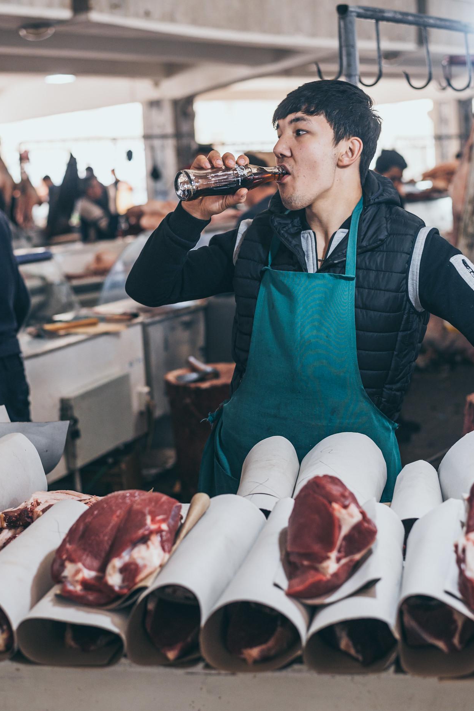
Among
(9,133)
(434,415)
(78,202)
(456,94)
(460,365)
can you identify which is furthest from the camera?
(9,133)

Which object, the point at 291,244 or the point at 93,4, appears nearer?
the point at 291,244

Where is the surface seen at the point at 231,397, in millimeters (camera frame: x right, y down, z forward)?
(-15, 120, 2211)

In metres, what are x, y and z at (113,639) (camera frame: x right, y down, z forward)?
(-0.20, 0.47, 1.28)

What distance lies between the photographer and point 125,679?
1229 mm

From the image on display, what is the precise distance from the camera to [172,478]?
5.14 m

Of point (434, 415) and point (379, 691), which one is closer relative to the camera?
point (379, 691)

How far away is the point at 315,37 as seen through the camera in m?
9.02

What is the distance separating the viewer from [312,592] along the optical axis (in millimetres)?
1191

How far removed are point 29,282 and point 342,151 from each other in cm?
336

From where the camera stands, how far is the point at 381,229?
2.01 m

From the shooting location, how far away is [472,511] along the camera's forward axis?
1273 mm

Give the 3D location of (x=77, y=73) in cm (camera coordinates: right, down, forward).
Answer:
(-195, -344, 958)

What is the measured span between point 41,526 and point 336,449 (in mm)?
606

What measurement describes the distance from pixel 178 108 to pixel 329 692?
10.5 metres

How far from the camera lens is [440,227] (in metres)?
8.78

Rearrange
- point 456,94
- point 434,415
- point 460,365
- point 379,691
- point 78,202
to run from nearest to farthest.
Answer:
point 379,691 → point 434,415 → point 460,365 → point 78,202 → point 456,94

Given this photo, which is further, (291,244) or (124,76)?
(124,76)

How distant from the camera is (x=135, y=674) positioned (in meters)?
1.22

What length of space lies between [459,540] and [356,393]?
2.70 feet

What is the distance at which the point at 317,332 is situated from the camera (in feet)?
6.59

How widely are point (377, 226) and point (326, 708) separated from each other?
122 cm

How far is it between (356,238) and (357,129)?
0.28 metres
